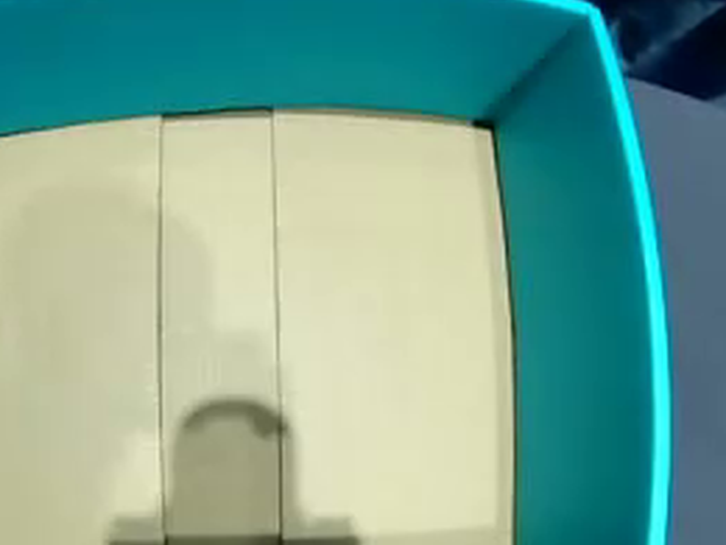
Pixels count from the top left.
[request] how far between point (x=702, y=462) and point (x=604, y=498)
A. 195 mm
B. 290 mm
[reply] A
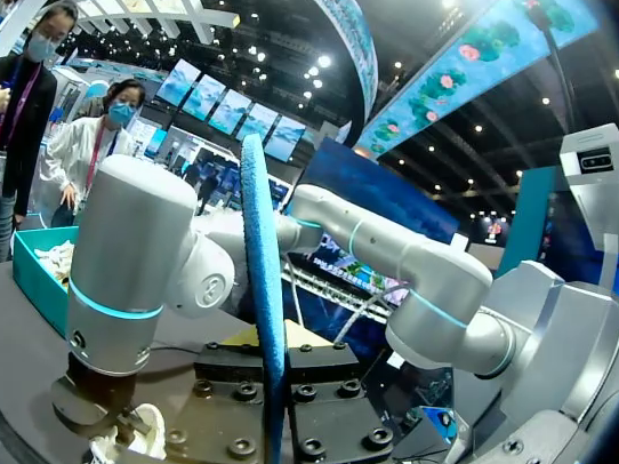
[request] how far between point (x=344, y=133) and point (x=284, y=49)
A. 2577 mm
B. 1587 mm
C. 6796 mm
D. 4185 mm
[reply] A
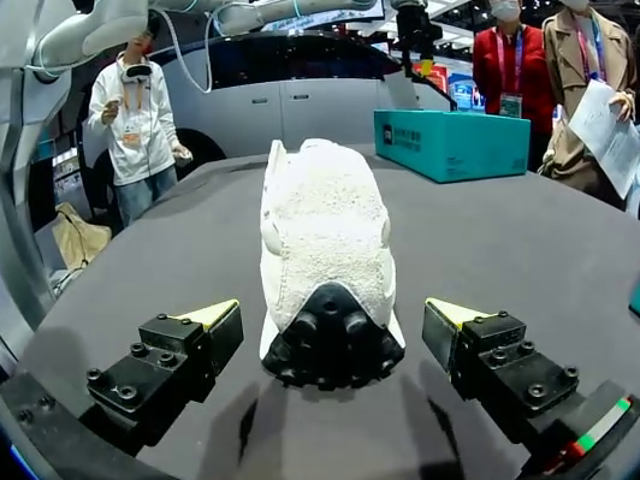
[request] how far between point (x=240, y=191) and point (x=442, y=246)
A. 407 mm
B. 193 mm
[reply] A
